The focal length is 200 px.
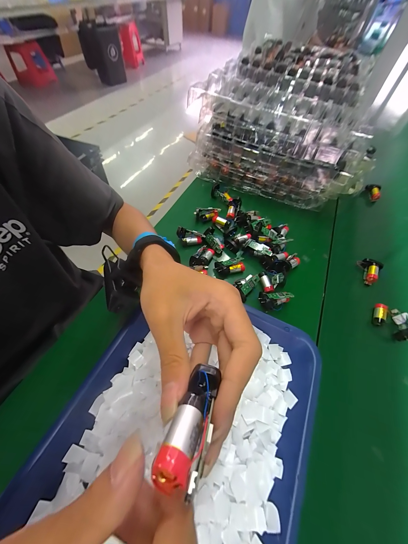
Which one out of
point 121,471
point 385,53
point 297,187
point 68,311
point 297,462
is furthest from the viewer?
point 385,53

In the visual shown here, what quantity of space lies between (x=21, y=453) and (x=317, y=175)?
0.62 meters

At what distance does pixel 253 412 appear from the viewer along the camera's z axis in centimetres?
23.2

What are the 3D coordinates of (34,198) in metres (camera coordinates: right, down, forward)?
(-0.186, -0.080, 0.217)

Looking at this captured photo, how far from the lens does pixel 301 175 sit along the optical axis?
39.4 centimetres

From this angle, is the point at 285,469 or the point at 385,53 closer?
the point at 285,469

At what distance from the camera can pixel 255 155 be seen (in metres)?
0.39

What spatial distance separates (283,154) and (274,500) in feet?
1.62

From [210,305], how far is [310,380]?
0.19m

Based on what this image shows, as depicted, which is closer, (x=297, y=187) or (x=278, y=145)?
(x=278, y=145)

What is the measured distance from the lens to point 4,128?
0.554 feet

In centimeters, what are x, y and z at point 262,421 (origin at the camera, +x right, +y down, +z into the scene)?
(6.8, 17.2, 22.7)

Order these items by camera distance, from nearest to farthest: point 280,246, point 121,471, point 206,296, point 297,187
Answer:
point 121,471 < point 206,296 < point 280,246 < point 297,187

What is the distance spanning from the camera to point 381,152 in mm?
632

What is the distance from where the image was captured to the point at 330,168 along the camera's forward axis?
36.5cm

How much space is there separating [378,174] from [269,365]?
0.77 meters

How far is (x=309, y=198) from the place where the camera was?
0.43 meters

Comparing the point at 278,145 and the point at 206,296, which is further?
the point at 278,145

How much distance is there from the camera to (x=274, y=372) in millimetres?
270

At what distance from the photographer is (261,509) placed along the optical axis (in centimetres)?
19.7

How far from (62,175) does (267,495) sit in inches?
16.38

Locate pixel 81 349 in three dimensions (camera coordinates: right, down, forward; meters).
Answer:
(-0.202, 0.128, 0.325)

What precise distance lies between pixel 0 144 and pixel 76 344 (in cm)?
27.9
